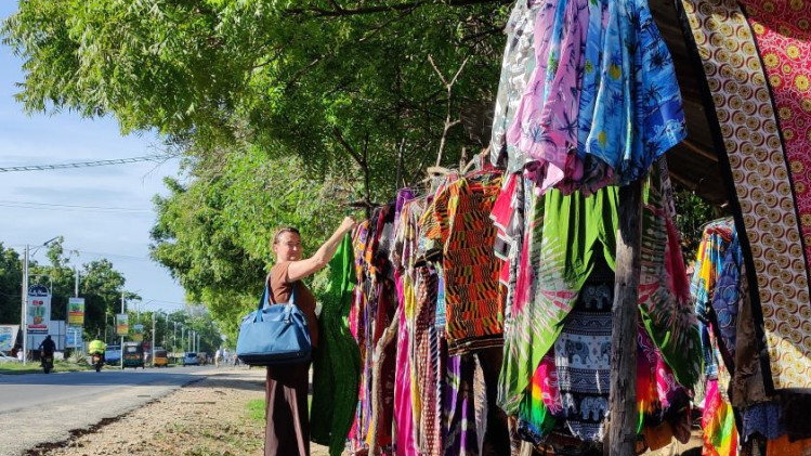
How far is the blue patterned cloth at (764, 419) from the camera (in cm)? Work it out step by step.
Opposite edges: (739, 419), (783, 419)
Physical size: about 21.4 cm
Apparent size = 783 - 739 = 44 px
Focal length: about 910 px
Depth = focal length * physical size / apparent size = 910 * 21.4 / 44 = 442.6 cm
